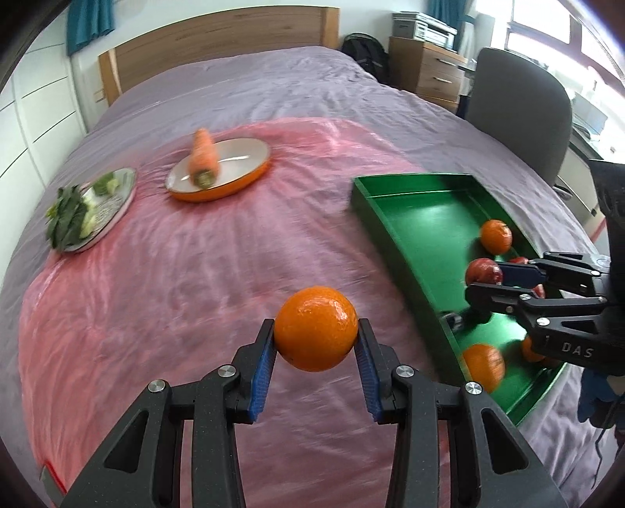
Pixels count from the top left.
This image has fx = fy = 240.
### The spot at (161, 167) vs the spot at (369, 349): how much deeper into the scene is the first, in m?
0.250 meters

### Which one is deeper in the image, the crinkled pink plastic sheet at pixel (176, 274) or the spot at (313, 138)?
the spot at (313, 138)

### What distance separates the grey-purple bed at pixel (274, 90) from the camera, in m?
0.626 meters

